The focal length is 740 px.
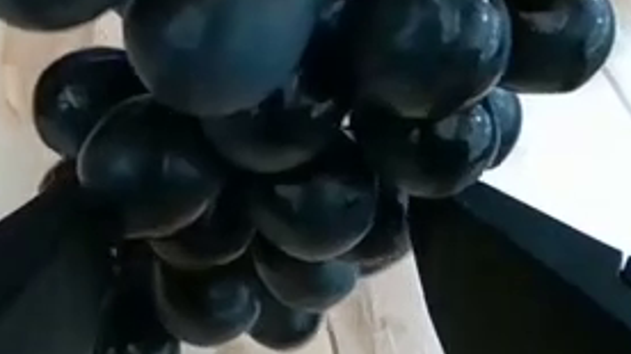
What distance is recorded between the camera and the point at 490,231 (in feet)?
0.29

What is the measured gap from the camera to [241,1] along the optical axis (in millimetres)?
69

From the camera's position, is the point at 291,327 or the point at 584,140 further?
the point at 584,140

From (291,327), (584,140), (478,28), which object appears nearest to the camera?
(478,28)

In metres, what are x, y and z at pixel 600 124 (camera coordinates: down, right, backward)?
(-0.031, 0.154, -0.435)

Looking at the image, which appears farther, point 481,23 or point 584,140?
point 584,140

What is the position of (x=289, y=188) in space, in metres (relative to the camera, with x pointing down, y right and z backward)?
(0.001, -0.003, -0.091)

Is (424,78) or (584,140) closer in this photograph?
(424,78)

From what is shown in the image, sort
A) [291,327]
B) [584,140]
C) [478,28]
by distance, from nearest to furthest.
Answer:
1. [478,28]
2. [291,327]
3. [584,140]

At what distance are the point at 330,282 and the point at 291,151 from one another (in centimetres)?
2.6

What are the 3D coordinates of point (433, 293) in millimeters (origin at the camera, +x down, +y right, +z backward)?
(15, 15, -104)

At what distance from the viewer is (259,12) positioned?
70mm

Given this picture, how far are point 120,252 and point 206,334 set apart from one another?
0.02 meters

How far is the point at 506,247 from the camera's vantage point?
0.277ft

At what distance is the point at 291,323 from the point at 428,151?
0.136 ft

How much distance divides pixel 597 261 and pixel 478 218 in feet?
0.05

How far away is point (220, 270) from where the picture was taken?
0.10 metres

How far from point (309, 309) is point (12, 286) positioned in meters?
0.05

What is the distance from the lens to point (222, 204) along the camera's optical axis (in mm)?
95

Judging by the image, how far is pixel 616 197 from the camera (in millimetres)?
399

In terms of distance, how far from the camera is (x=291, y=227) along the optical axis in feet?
0.30

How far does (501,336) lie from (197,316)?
4.1cm

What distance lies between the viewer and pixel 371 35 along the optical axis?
0.08 m
